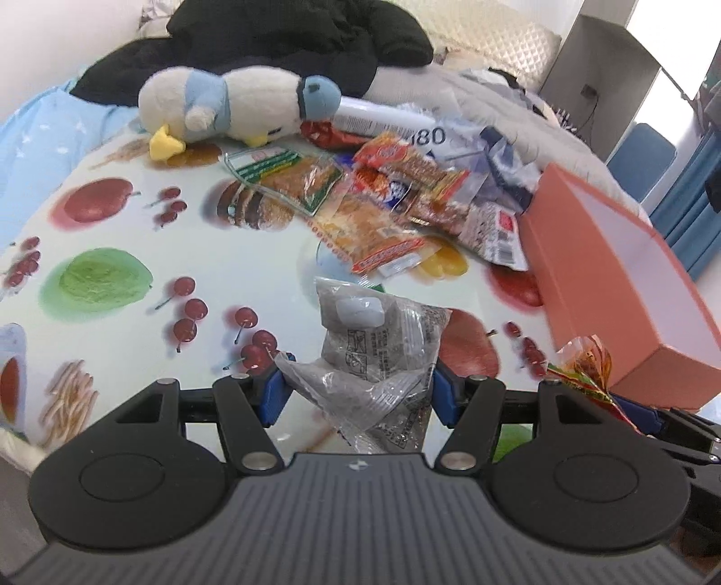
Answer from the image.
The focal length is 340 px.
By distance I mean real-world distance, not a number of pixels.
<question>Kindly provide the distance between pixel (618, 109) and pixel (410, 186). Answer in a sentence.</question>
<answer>In the real scene, pixel (618, 109) and pixel (410, 186) are separated by 203.3 centimeters, point to point.</answer>
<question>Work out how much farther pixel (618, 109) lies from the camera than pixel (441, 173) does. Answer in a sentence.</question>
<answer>The difference in camera distance, pixel (618, 109) minus pixel (441, 173), is 96.1 centimeters.</answer>
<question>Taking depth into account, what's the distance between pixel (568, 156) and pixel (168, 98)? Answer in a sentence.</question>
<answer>The direct distance between pixel (568, 156) and pixel (168, 98) works out to 90.1 centimeters.</answer>
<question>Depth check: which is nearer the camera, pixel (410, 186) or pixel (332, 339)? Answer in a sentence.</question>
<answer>In the comparison between pixel (410, 186) and pixel (332, 339), the closer to the camera is pixel (332, 339).</answer>
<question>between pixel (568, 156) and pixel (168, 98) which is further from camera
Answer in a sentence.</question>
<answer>In terms of distance to the camera, between pixel (568, 156) and pixel (168, 98) the larger belongs to pixel (568, 156).</answer>
